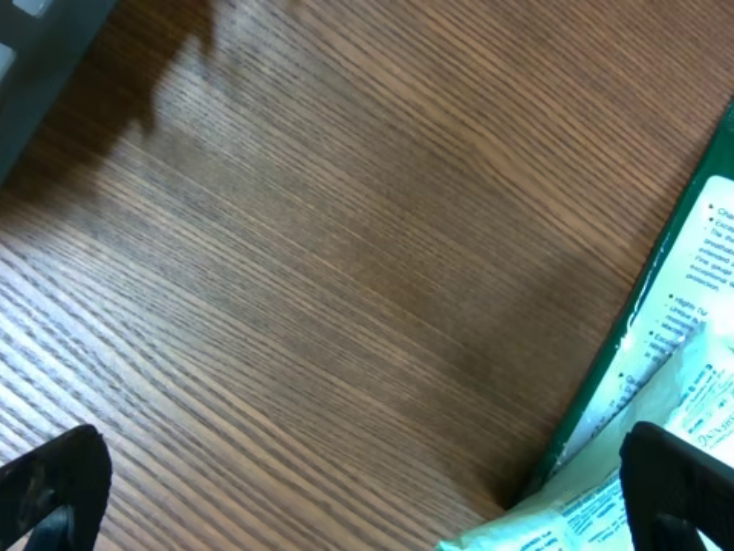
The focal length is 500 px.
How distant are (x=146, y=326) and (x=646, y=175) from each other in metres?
0.19

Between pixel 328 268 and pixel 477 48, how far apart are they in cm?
9.6

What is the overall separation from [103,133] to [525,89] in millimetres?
153

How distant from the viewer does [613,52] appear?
0.585 feet

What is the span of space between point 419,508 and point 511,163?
137 millimetres

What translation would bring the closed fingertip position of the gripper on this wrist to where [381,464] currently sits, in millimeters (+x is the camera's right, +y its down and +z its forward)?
(6, 39, 96)

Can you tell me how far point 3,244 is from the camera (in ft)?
0.59

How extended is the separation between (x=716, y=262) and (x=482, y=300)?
3.30 inches

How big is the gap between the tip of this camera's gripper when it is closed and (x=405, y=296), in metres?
0.10

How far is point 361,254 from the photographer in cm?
18.3

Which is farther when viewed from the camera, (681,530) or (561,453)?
(561,453)

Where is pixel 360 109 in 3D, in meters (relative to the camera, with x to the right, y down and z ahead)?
(-0.002, -0.060, 0.178)

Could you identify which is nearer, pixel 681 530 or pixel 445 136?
pixel 681 530

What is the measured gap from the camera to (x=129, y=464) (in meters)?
0.19

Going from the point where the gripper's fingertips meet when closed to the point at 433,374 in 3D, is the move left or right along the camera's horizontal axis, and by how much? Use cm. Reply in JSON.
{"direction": "right", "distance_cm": 2.6}

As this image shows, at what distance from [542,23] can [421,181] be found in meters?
0.07

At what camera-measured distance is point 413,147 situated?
0.590 ft

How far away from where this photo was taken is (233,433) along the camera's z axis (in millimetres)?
189

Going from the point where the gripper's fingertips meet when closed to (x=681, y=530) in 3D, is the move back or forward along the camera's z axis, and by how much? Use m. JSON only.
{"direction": "back", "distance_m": 0.021}

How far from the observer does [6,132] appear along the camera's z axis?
16.3cm

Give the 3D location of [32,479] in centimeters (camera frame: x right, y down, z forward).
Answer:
(-4.9, 3.0, 7.2)

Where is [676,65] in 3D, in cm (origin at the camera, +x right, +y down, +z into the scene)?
(11.3, -7.7, 17.9)

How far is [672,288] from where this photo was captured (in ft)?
0.58

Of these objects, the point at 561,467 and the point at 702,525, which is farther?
the point at 561,467

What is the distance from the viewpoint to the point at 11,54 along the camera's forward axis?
0.469ft
